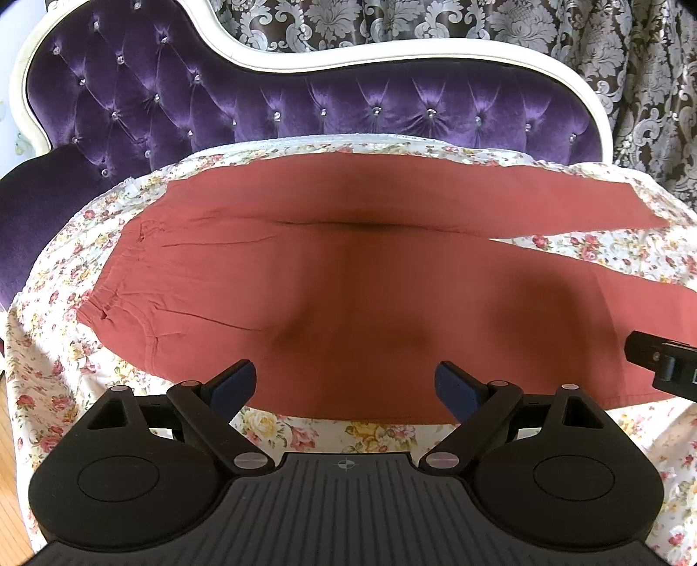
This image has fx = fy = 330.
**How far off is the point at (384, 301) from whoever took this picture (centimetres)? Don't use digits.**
twenty-nine centimetres

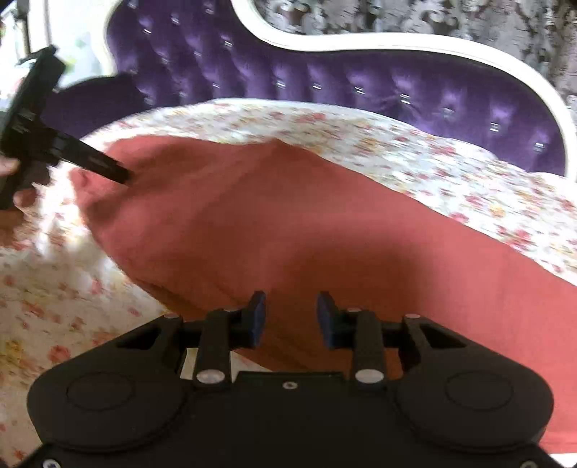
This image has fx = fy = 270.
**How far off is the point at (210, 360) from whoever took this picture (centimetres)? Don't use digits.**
six centimetres

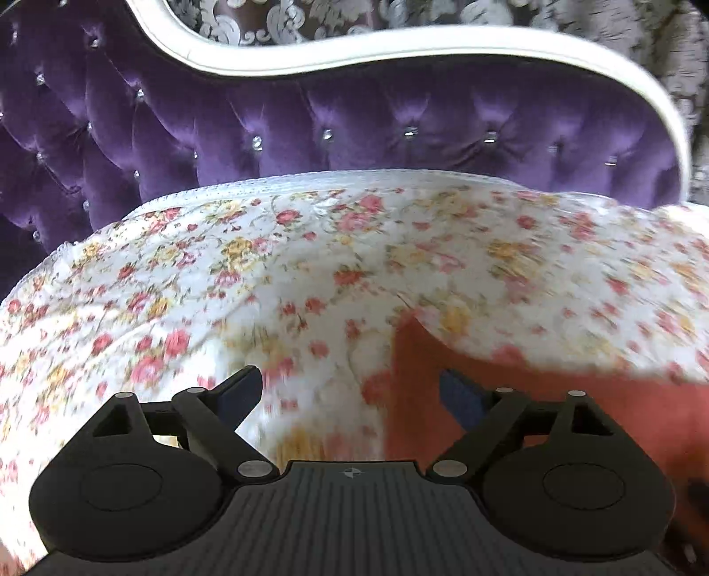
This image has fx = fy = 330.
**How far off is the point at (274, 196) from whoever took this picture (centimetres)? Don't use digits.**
thirty-five centimetres

